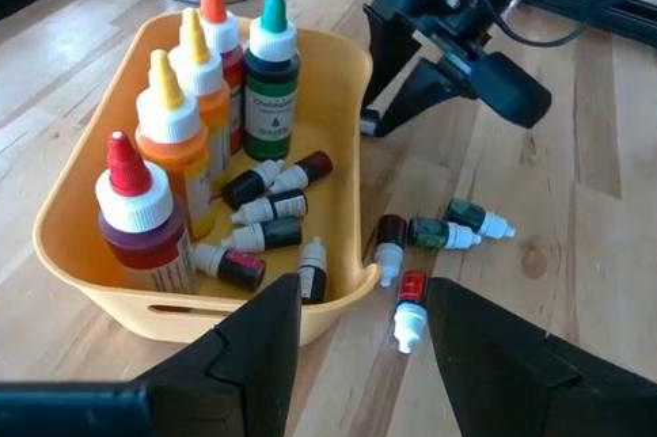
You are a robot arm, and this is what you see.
### If the image is cropped to the columns between its right edge and the white cap seen at (x=135, y=213)'s center, is the tiny vial seen at (x=280, y=205)'s center inside the crop?
Yes

### If you tore the picture into two strips with a vertical tear separating the dark white-capped vial seen at (x=258, y=238) from the white cap seen at (x=135, y=213), which strip would the dark white-capped vial seen at (x=258, y=238) be on, the left or right strip?
Right

### Which side of the gripper, right or left, faces away from the dark white-capped vial seen at (x=258, y=238) in the camera image?
Right

### Suppose someone insists the white cap seen at (x=135, y=213) is not farther from the camera than the dark white-capped vial seen at (x=258, y=238). Are they right or wrong?
Right

